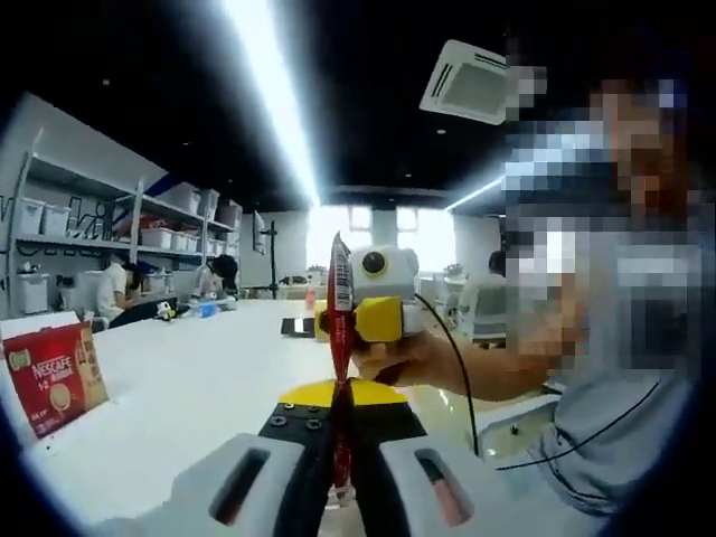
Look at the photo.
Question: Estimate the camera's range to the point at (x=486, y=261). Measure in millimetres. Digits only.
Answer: 5067

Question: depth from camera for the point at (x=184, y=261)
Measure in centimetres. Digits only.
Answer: 311.6

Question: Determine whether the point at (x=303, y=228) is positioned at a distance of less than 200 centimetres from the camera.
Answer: nope

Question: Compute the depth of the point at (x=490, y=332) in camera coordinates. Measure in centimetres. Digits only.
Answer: 177.1

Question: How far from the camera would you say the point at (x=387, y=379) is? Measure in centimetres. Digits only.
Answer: 23.7

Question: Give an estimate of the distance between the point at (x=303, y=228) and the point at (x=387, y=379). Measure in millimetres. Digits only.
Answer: 5118

